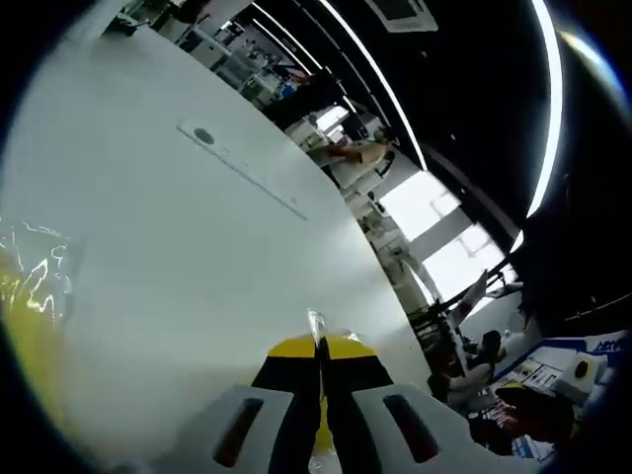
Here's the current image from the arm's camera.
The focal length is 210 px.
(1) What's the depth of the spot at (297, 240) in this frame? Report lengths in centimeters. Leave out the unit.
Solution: 32.9
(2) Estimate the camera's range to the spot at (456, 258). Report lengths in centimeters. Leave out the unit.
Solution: 400.8
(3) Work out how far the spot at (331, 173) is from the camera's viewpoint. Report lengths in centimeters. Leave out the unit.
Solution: 208.6
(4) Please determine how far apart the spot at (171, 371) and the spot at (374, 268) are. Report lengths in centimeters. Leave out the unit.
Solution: 64.4
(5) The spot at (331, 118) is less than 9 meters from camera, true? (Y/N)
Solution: Y.
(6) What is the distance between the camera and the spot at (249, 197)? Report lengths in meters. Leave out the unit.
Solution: 0.283
